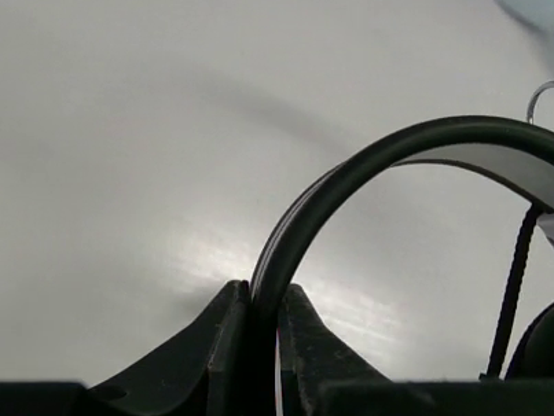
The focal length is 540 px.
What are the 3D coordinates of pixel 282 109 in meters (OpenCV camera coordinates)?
(0.003, -0.055, 0.304)

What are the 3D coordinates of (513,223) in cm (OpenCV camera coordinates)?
(15.1, 1.0, 34.0)

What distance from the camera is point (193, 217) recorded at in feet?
0.870

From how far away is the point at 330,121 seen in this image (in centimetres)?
31.4

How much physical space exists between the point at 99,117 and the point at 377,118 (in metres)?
0.160

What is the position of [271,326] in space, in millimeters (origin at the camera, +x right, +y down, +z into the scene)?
(-1, 28, 124)

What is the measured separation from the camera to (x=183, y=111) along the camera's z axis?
282mm

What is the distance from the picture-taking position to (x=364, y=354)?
0.898 ft

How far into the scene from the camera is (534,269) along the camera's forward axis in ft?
1.094

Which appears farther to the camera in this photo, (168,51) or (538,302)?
(538,302)

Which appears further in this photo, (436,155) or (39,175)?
(39,175)

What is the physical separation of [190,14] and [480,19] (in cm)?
21.6

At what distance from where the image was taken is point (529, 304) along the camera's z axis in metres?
0.324

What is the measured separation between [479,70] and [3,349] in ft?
1.093

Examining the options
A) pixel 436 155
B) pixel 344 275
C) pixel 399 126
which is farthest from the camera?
pixel 399 126

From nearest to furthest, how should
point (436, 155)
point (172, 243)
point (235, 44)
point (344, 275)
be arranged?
point (436, 155)
point (172, 243)
point (344, 275)
point (235, 44)

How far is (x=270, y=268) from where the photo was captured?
126 mm

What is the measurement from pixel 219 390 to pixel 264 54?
0.253m

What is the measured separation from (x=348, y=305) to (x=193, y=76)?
147 millimetres

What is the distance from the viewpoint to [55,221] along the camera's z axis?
0.241 meters

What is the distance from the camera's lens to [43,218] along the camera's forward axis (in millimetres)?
240

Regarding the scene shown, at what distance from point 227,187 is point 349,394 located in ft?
0.810

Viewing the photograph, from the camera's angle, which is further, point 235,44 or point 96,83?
point 235,44
